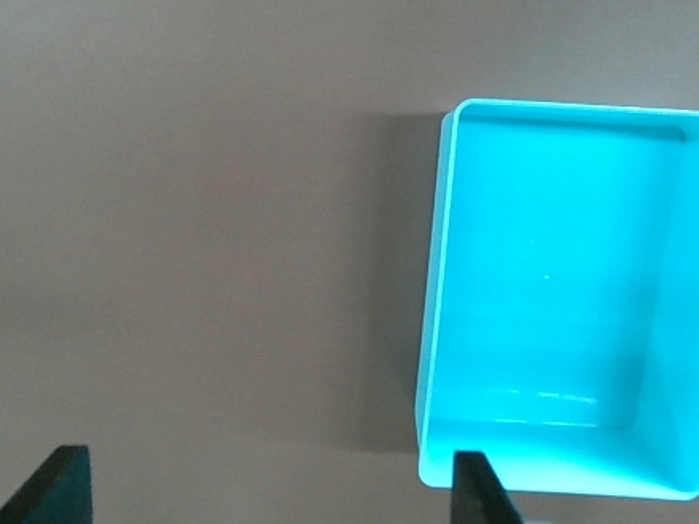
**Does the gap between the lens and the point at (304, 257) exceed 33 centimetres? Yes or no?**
Yes

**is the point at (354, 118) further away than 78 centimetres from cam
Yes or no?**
No

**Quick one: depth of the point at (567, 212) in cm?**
58.3 centimetres

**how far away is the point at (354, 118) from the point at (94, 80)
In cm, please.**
23.9 centimetres

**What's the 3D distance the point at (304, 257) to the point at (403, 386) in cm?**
16.3 centimetres

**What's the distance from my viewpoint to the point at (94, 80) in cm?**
54.1 centimetres

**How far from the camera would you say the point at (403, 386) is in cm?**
62.1 centimetres

